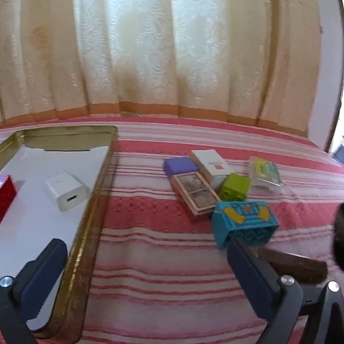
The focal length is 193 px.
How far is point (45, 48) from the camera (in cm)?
36.2
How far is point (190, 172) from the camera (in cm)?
25.4
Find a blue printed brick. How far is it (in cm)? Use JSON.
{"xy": [245, 222], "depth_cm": 16.4}
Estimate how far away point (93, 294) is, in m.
0.134
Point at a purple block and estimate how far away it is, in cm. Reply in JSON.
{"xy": [180, 165], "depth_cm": 26.6}
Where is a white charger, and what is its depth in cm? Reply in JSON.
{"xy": [67, 190], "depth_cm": 20.3}
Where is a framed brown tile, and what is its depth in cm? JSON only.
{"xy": [194, 193], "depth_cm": 22.1}
